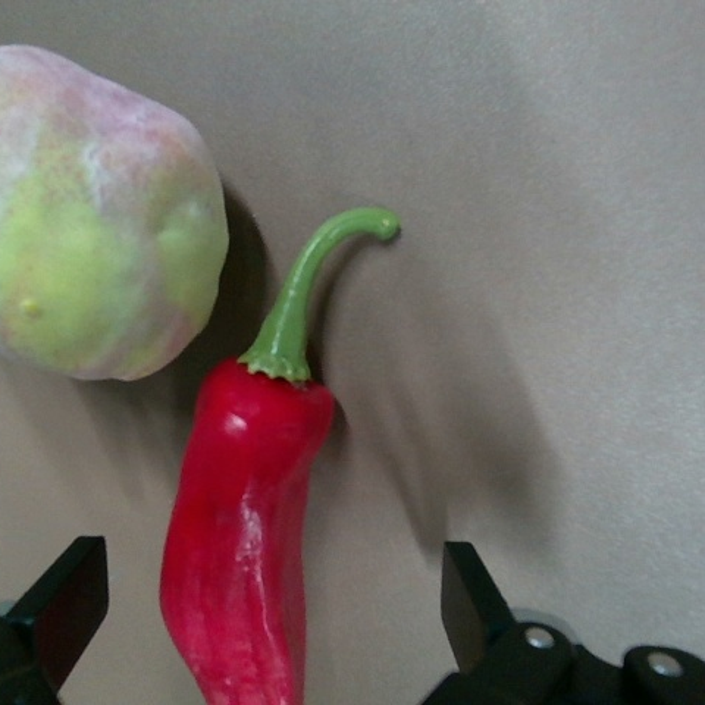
How far should the hand move laterally to line up with the red chili pepper at (243, 550)? A rough figure will do.
Approximately 5 mm to the left.
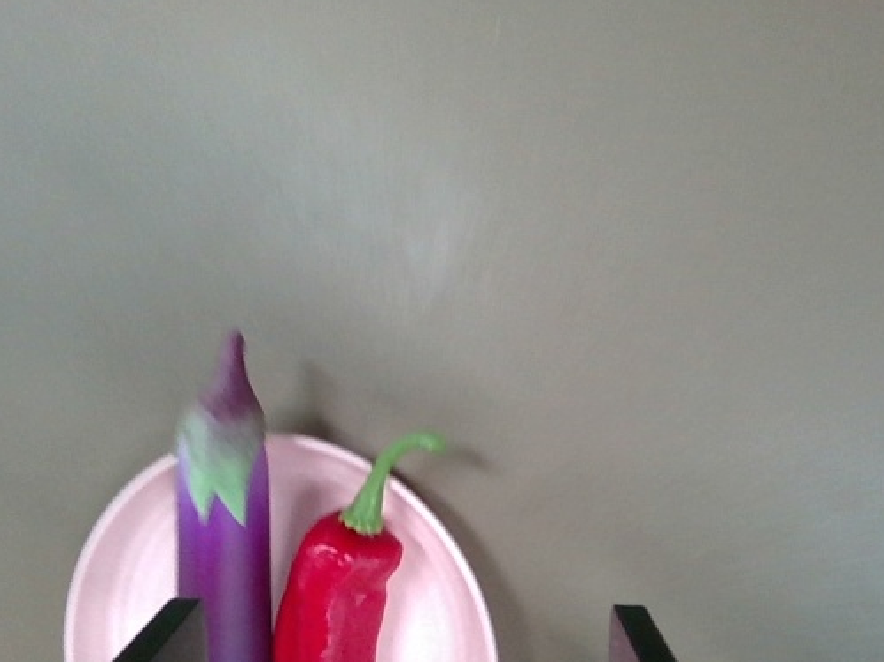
How far should the hand move laterally to line up with the eggplant? A rough figure will do.
Approximately 78 mm to the left.
